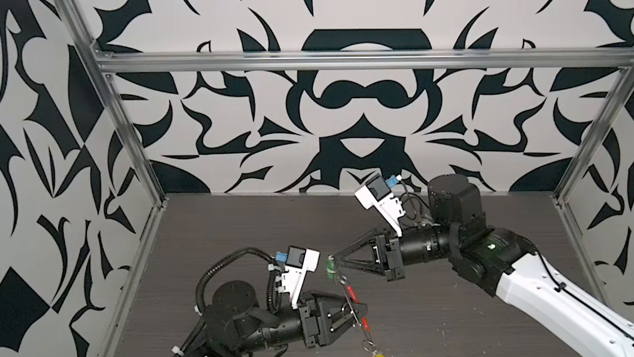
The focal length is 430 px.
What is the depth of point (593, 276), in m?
1.113
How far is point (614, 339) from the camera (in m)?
0.460
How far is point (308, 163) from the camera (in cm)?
119.8
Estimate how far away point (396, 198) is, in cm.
63.0
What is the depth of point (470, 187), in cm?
55.9
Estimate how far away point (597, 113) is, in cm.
107.5
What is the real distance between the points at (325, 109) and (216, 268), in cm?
67.6
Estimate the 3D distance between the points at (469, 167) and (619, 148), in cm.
35.7
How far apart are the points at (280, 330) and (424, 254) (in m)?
0.235
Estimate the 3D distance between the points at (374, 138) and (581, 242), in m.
0.648
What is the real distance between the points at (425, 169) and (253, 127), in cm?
48.9
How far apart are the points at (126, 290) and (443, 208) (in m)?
0.874
